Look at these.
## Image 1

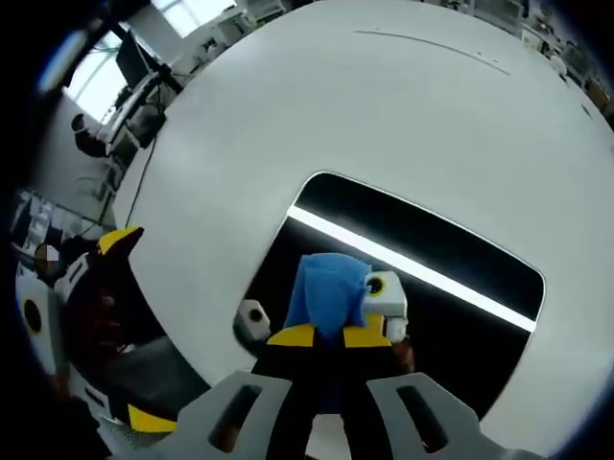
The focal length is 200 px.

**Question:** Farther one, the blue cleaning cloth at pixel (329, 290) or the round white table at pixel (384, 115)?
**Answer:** the round white table

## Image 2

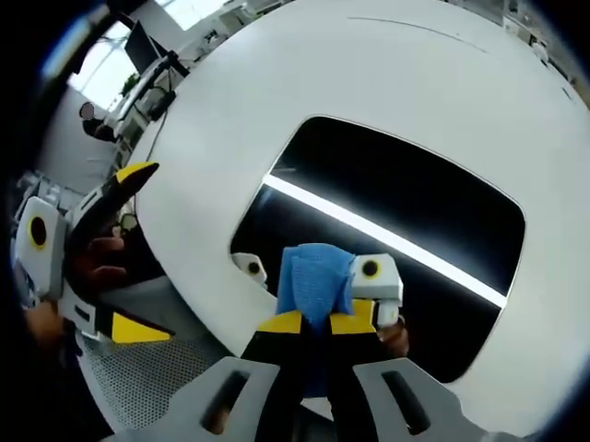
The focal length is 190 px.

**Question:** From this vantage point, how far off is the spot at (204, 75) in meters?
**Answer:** 0.327 meters

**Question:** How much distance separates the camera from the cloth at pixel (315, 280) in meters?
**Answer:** 0.105 meters

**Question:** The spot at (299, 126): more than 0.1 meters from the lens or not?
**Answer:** yes

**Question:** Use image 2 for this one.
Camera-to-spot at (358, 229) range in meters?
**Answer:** 0.135 meters

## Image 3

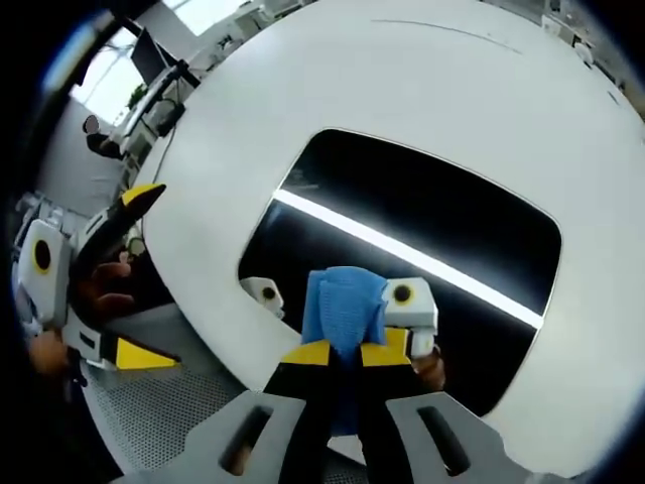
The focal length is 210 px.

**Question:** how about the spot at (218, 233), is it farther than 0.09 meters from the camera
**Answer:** yes

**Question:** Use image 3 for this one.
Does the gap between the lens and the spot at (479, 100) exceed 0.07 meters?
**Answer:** yes

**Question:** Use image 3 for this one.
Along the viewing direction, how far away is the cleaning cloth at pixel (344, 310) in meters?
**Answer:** 0.103 meters

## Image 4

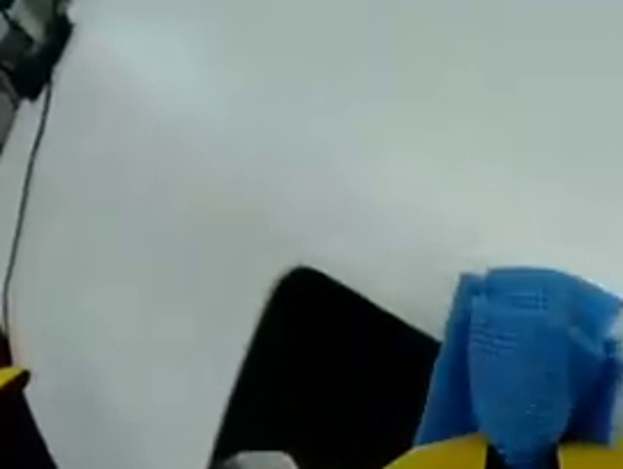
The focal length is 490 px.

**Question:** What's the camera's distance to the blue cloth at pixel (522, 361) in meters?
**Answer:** 0.096 meters

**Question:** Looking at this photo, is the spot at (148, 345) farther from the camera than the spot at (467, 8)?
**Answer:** yes

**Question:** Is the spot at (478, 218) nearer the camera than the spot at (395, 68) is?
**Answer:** yes

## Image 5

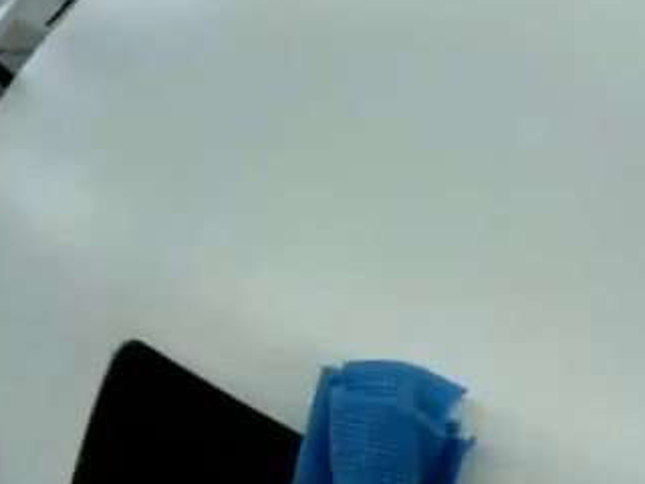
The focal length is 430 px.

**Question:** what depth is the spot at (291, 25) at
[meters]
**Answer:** 0.244 meters

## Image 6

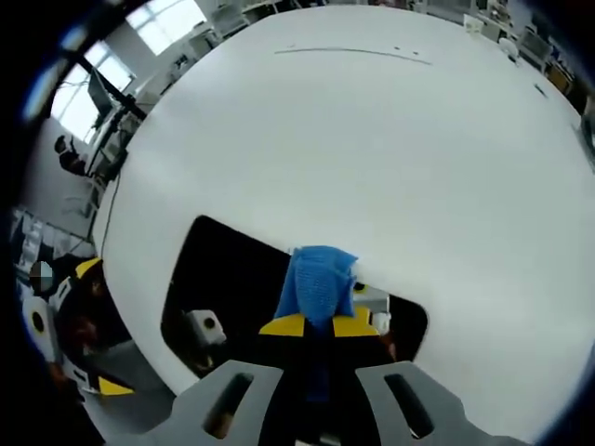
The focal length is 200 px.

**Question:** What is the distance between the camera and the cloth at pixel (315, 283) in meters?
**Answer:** 0.103 meters

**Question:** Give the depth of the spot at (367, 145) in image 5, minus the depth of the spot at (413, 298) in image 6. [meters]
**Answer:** 0.060 meters

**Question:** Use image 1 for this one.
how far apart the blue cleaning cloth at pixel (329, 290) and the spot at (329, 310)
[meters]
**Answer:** 0.010 meters

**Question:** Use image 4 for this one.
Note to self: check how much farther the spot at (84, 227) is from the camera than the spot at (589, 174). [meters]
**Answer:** 0.186 meters

